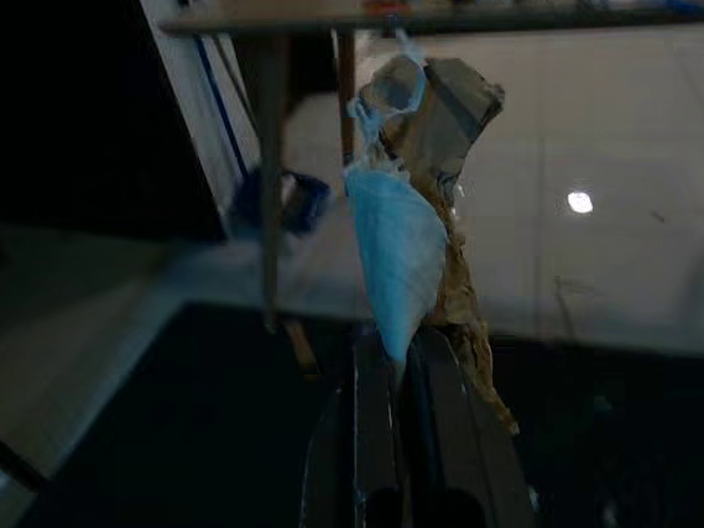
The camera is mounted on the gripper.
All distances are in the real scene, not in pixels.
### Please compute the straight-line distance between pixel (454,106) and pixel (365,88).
around 2.3 centimeters

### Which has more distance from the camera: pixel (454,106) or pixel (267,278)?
pixel (267,278)

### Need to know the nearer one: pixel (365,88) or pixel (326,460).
pixel (326,460)

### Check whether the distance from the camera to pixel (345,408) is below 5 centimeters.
no

